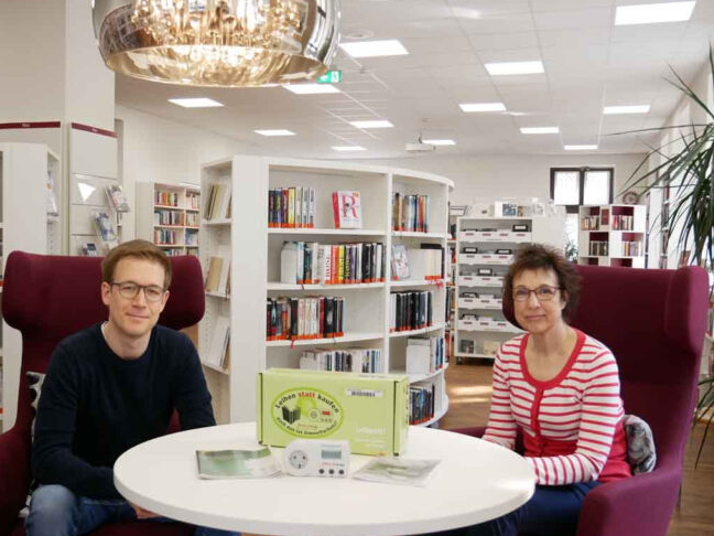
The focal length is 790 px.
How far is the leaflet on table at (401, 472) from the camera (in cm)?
173.6
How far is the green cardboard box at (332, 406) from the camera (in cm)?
188.2
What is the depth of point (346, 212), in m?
4.68
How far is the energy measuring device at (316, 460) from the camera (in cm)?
173.1
